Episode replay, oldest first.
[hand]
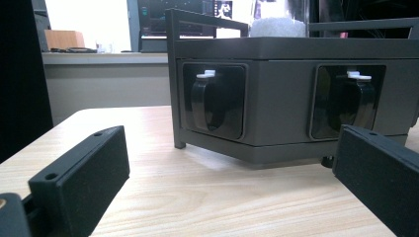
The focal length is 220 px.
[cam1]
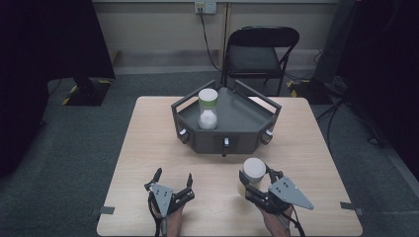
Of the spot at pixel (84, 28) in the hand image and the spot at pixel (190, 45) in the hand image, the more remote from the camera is the spot at pixel (84, 28) in the hand image.
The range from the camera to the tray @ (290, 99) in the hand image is 18.3 cm.
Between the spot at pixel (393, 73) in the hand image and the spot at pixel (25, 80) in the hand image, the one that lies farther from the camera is the spot at pixel (25, 80) in the hand image.
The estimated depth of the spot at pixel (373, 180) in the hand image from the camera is 7.5 cm.
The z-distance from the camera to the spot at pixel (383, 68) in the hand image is 19.2 cm.
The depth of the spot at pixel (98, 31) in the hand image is 338.3 cm.
